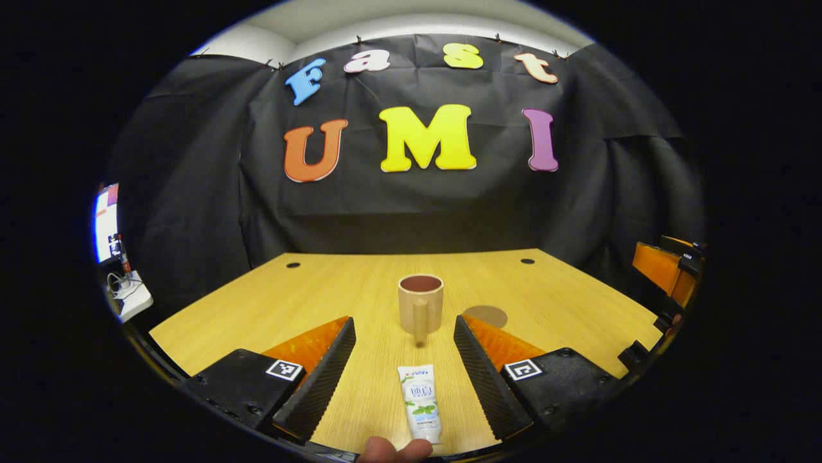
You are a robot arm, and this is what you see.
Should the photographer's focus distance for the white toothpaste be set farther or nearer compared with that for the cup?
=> nearer
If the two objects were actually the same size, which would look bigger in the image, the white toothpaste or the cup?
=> the white toothpaste
